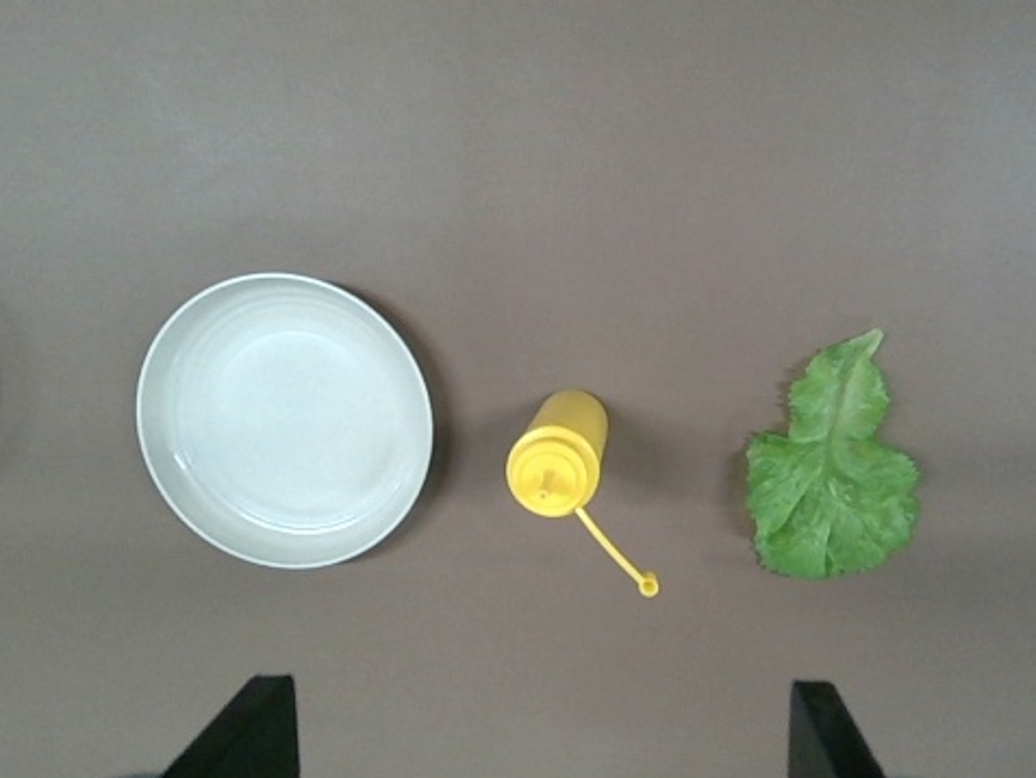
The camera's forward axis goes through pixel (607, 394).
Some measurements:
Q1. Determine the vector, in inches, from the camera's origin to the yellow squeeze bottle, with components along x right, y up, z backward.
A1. (-1.0, -1.2, -16.4)

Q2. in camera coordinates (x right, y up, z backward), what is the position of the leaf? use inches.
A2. (5.7, -2.6, -21.6)

